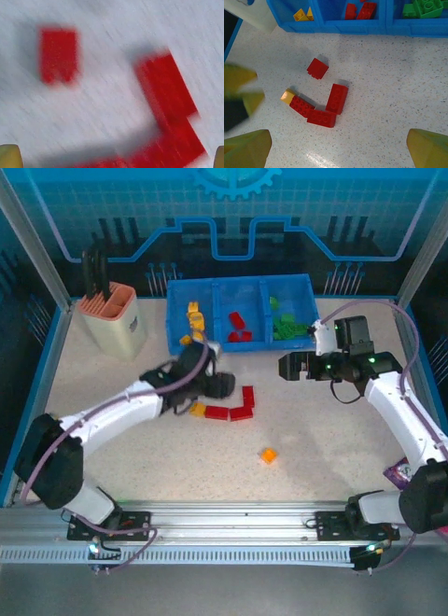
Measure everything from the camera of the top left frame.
* **the red legos at (165,151) horizontal side vs hand:** right
